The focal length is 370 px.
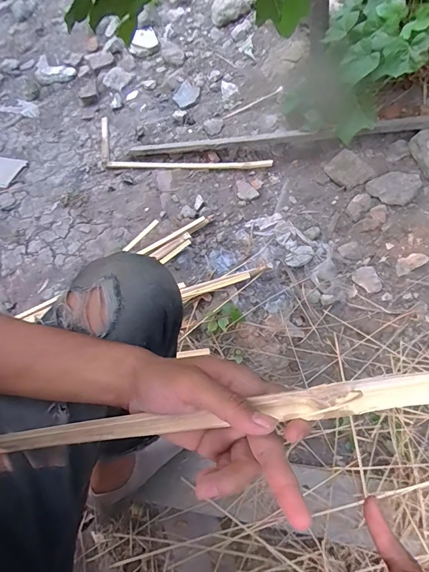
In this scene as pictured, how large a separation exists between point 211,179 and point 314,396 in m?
0.91

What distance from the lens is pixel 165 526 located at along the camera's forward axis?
0.67 meters

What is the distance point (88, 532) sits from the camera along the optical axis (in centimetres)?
68.6

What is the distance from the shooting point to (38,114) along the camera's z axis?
124.2 centimetres

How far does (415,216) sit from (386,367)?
38.3 cm

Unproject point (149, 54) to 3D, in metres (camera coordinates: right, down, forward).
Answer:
(-0.232, -0.821, 1.314)

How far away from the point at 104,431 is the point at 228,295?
1.957 feet

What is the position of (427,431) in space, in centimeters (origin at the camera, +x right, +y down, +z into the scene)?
(41.1, 28.0, 70.6)

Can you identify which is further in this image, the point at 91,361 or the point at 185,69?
the point at 185,69

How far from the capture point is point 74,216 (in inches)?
41.39

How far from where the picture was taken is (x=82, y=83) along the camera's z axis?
50.60 inches

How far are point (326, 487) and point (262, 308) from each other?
379 millimetres

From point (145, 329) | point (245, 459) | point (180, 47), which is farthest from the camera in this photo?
point (180, 47)

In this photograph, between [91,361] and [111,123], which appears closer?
[91,361]

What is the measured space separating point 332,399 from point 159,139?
107.6 cm

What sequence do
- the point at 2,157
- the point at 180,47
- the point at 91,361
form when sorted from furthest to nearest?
the point at 180,47 > the point at 2,157 > the point at 91,361

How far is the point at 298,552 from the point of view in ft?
2.09

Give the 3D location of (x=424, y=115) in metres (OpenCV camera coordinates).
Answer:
(0.537, -0.437, 0.948)

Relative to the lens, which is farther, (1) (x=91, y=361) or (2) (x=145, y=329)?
(2) (x=145, y=329)

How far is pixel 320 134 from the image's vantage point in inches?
40.52

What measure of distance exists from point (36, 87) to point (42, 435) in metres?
1.34

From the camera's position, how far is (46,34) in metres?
1.41

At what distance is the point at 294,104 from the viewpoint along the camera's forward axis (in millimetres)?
1104
